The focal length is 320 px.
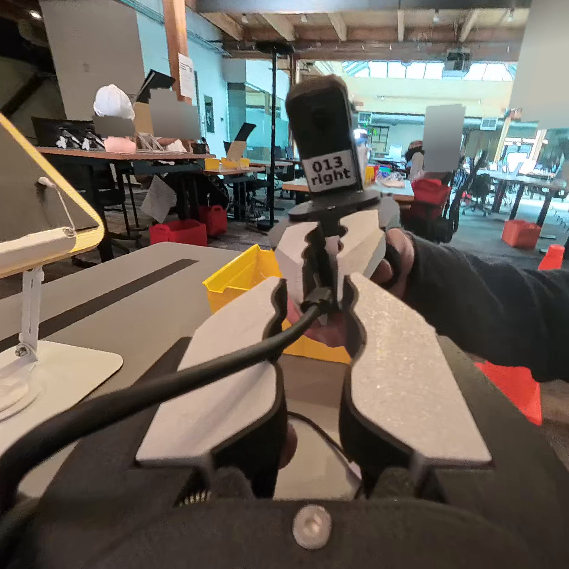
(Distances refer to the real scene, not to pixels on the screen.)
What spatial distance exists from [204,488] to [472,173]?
4.97 m

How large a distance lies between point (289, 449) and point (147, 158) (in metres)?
2.43

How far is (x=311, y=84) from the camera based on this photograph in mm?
228

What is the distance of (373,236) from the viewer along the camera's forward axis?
0.17 m

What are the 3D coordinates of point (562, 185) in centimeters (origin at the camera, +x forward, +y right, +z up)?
(342.2, 316.8, 111.7)

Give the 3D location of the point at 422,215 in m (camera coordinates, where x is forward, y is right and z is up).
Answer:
(2.371, 1.058, 0.510)

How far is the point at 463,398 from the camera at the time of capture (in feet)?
0.23

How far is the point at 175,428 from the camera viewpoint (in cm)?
6.8

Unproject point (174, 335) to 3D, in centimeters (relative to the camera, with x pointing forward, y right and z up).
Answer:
(51.8, -16.9, -8.4)

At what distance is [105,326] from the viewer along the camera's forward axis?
0.54 m

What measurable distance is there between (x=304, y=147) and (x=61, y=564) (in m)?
0.26

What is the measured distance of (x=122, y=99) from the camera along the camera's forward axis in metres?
2.18

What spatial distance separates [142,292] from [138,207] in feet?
15.73

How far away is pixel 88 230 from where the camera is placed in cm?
43.3

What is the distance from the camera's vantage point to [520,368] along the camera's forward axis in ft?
3.98

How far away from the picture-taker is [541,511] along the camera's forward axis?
0.156 feet
